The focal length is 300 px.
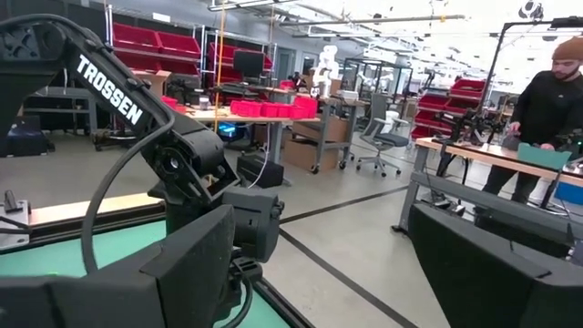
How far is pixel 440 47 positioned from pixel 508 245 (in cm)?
583.7

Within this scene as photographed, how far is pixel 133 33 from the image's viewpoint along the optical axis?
3.576 metres

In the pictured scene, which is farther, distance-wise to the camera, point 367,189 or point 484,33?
point 484,33

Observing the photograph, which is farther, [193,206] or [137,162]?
[137,162]

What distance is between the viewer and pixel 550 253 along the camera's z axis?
1744 mm

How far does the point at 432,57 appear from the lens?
16.497ft

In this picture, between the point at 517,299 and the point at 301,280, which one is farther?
the point at 301,280

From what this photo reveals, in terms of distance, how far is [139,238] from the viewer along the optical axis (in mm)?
574

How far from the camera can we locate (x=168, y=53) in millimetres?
3836

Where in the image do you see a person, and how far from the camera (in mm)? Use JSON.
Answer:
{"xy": [547, 101], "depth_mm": 2168}

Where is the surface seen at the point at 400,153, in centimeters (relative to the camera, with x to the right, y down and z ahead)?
(186.5, -20.1, 509.0)

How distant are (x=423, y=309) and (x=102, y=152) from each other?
3592mm

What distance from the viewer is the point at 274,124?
10.676 ft

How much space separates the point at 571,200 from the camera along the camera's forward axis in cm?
332.3

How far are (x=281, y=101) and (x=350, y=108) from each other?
89.1 centimetres

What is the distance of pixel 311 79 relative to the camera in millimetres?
3476

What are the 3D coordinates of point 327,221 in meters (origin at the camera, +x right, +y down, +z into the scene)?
(0.301, 0.496, 2.566)

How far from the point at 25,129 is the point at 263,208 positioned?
404.1 centimetres
